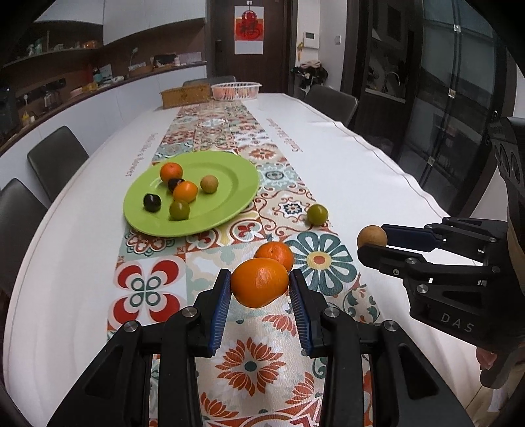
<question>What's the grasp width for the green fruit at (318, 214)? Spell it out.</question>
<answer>twenty-eight millimetres</answer>
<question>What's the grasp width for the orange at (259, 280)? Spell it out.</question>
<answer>thirty-two millimetres</answer>
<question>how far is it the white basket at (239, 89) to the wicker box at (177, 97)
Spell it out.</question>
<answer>three hundred seventeen millimetres</answer>
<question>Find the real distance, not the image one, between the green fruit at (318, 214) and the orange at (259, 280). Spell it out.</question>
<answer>one hundred sixty-seven millimetres</answer>
